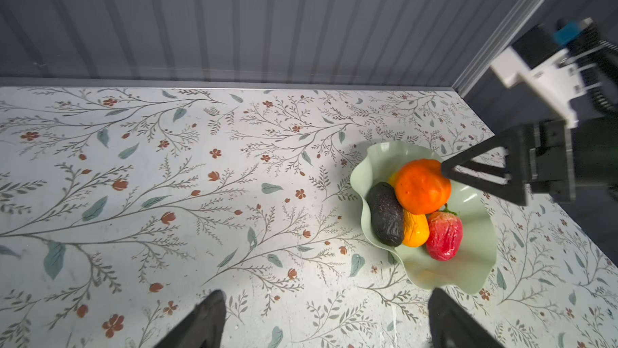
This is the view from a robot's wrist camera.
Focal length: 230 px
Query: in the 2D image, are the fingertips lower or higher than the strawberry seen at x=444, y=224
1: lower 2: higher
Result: 1
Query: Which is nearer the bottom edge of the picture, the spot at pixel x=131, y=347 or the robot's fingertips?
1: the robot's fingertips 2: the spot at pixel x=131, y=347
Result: 2
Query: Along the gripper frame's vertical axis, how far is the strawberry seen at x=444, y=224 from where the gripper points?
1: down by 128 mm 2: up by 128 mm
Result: 1
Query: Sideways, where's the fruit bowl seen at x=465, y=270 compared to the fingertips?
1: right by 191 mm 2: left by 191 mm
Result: 1
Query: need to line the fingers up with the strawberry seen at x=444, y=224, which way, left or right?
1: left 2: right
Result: 2
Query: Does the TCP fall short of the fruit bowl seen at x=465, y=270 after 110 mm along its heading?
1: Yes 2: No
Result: 1
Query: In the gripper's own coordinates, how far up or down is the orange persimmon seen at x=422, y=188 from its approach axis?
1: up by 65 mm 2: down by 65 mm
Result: 2
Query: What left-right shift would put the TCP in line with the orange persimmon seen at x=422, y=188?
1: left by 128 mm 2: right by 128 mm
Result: 2
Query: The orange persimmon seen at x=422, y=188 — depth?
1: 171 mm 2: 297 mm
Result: 2
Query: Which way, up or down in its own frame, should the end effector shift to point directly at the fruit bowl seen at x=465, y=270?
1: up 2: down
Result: 2
